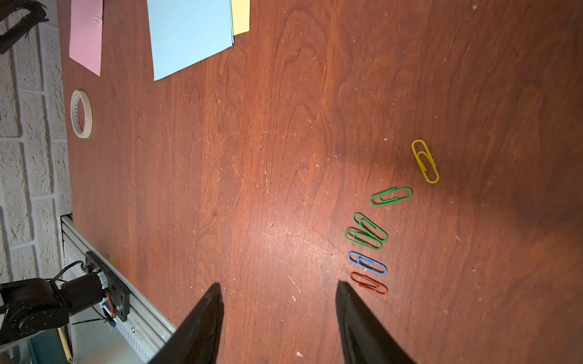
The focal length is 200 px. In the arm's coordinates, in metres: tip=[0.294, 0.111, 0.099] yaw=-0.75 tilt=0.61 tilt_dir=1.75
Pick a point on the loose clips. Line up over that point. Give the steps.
Loose clips: pixel (367, 236)
Spot straight below the gripper: (335, 231)
Error right in the picture ~ 0.026 m
Error up in the picture ~ 0.002 m
Picture right, in the arm's axes = (cos(yaw), sin(yaw)) = (cos(-0.75), sin(-0.75)) = (0.732, -0.682)
Picture up, in the arm's axes = (-sin(yaw), cos(yaw)) = (0.682, 0.732)
Move = error right * picture right + error up * picture up = 0.026 * (0.732, -0.682) + 0.002 * (0.682, 0.732) = (0.020, -0.016) m
Goal = tip + move = (0.294, 0.111) + (0.020, -0.016) = (0.314, 0.095) m
Length of the move = sqrt(0.020**2 + (-0.016)**2) = 0.026 m
Lined up before moving (within 0.02 m)? 0.026 >= 0.02, so no
